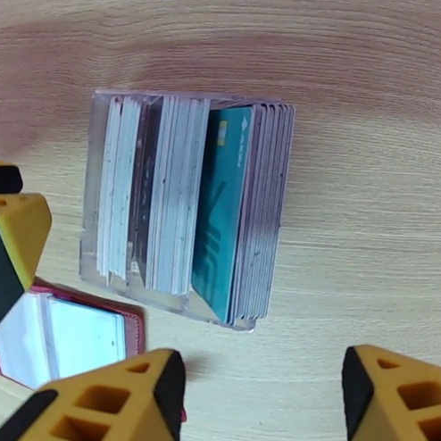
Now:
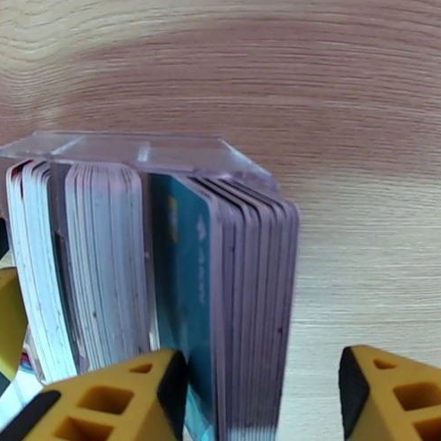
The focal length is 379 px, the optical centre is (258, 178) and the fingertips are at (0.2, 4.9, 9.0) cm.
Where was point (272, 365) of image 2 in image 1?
[275, 201]
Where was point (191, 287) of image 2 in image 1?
[232, 161]
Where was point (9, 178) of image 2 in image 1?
[113, 101]
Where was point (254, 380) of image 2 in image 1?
[264, 213]
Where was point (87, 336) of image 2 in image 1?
[154, 198]
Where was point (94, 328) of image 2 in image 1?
[160, 192]
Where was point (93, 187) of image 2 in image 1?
[181, 100]
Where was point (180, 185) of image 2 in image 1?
[233, 108]
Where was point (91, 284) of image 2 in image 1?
[167, 161]
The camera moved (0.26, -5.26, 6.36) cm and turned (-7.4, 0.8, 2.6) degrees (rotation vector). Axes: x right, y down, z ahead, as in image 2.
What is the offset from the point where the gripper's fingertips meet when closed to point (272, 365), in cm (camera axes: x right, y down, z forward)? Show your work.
In image 1: (275, 201)
Lens distortion: too large to triangulate
Estimated depth: about 7.6 cm
Right of the camera: about 0.3 cm
Down from the camera: about 4.1 cm
From the fingertips = (right, down, depth) - fingertips = (0.3, 4.1, 7.6) - (0.2, 4.9, 9.0) = (0.1, -0.8, -1.4) cm
Would closing now pinch that exact spot? maybe
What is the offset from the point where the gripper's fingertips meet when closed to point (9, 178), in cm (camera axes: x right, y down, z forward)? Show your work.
In image 1: (113, 101)
Lens distortion: small
Without the rotation = (113, 101) rotated by (7.4, -0.8, -2.6) degrees = (97, 55)
Parallax in y = 55 - 178 = -123 px
Pixels from centre = 55 - 178 = -123 px
Depth = (focal length * move down - pixels from centre * move ahead) / parallax = (379 * (-5.26) - (-123) * 6.36) / (-123) = (-1993.54 - (-782.28)) / (-123) = -1211.26 / (-123) = 9.8 cm
Right of the camera: about -7.8 cm
Down from the camera: about 0.0 cm
From the fingertips = (right, down, depth) - fingertips = (-7.8, 0.0, 9.8) - (0.2, 4.9, 9.0) = (-8.0, -4.9, 0.8) cm
Would closing now pinch that exact spot? no
